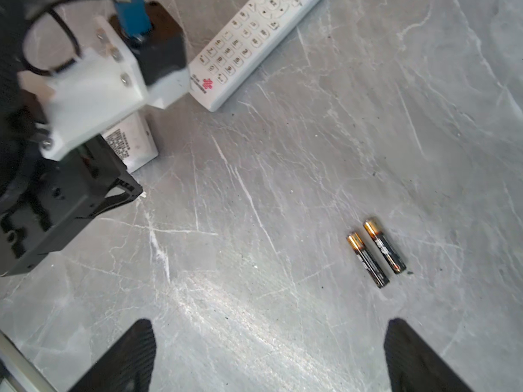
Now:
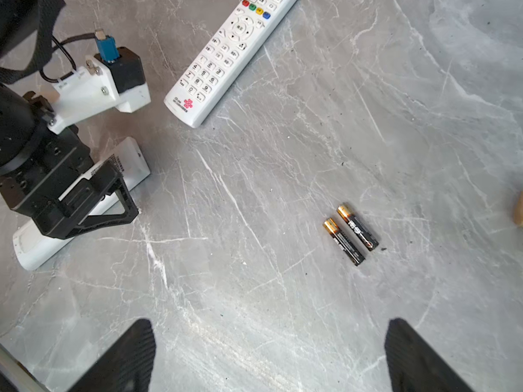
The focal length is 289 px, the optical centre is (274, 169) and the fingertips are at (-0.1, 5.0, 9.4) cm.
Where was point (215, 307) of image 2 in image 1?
[220, 309]
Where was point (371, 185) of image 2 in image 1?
[404, 201]
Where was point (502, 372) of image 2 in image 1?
out of view
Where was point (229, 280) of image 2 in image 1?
[237, 283]
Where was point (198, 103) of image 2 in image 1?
[218, 85]
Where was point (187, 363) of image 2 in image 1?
[186, 363]
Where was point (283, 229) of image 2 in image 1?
[301, 236]
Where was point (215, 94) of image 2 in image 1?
[239, 76]
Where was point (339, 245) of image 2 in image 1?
[363, 263]
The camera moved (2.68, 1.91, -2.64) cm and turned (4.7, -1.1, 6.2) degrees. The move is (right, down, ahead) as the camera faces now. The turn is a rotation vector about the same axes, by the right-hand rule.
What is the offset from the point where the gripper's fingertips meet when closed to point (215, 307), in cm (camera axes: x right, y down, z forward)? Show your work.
Match in image 1: (220, 309)
Lens distortion: small
Without the rotation = (220, 309) rotated by (-4.7, 1.1, -6.2) degrees = (241, 344)
Shift in y = 344 − 307 = 37 px
Pixels from centre = 344 − 169 = 175 px
Depth = (focal length × move down − pixels from centre × move ahead) / shift = (289 × 1.91 − 175 × (-2.64)) / 37 = (551.99 − (-462)) / 37 = 1013.99 / 37 = 27.4 cm
Right of the camera ≈ -5.6 cm
Down from the camera ≈ 12.2 cm
Offset = (right, down, depth) − fingertips = (-5.6, 12.2, 27.4) − (-0.1, 5.0, 9.4) = (-5.5, 7.2, 18.0) cm
Between the fingers? no
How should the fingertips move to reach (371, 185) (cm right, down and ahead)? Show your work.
Match in image 1: (404, 201)
Lens distortion: small
Without the rotation = (404, 201) rotated by (-4.7, 1.1, -6.2) degrees = (416, 211)
Shift in x = 416 − 371 = 45 px
Pixels from centre = 416 − 274 = 142 px
Depth = (focal length × move right − pixels from centre × move ahead) / shift = (289 × 2.68 − 142 × (-2.64)) / 45 = (774.52 − (-374.88)) / 45 = 1149.4 / 45 = 25.5 cm
Right of the camera = (x − centre x) × depth / focal length = (371 − 274) × 25.5 / 289 = 8.6 cm
Down from the camera = (y − centre y) × depth / focal length = (185 − 169) × 25.5 / 289 = 1.4 cm
Offset = (right, down, depth) − fingertips = (8.6, 1.4, 25.5) − (-0.1, 5.0, 9.4) = (8.7, -3.6, 16.1) cm
Between the fingers? no
